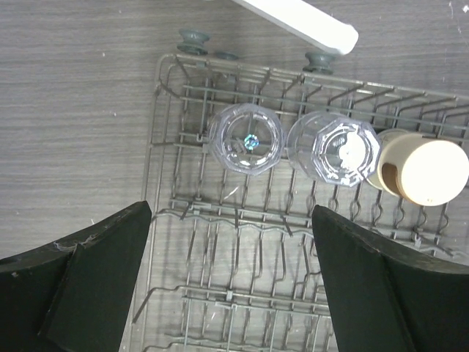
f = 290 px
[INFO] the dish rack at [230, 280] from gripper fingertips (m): 0.263
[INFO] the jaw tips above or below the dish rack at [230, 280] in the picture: above
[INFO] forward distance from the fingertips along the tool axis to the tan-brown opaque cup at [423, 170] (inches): 3.7
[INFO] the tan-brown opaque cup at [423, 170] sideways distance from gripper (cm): right by 18.1
